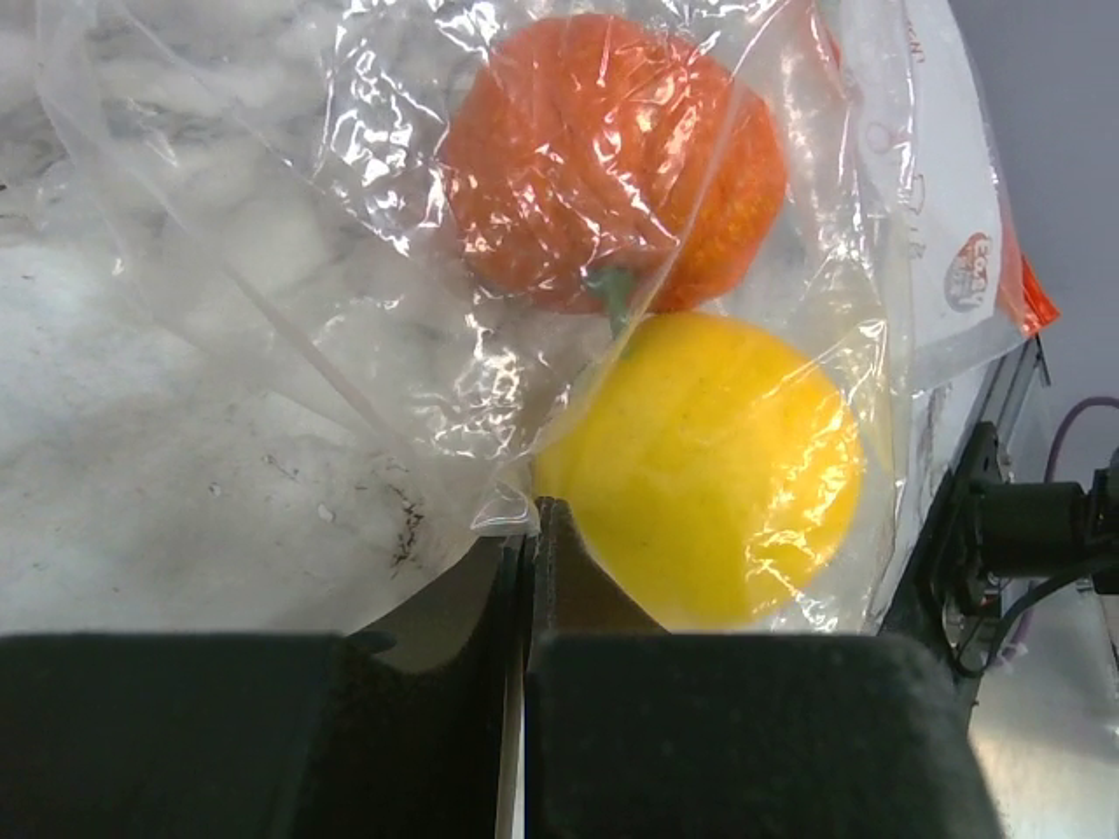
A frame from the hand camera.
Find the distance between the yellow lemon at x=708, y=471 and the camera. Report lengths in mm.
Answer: About 153 mm.
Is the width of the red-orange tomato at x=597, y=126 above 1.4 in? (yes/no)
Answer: Yes.
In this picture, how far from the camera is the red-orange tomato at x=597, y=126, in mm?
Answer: About 154 mm.
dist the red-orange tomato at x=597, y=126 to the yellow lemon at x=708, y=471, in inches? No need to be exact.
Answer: About 3 in.
